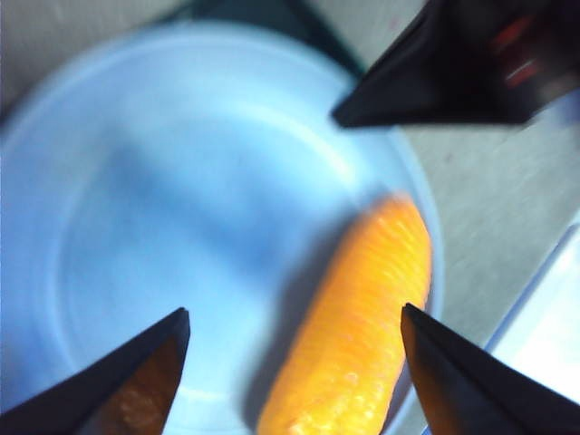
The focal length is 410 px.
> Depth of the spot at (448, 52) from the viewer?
16.2 centimetres
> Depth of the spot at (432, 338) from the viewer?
9.8 centimetres
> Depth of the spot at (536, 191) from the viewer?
39.6 centimetres
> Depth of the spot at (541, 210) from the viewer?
39.3 centimetres
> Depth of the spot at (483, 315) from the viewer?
35.3 centimetres
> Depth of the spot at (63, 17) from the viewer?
31.0 centimetres
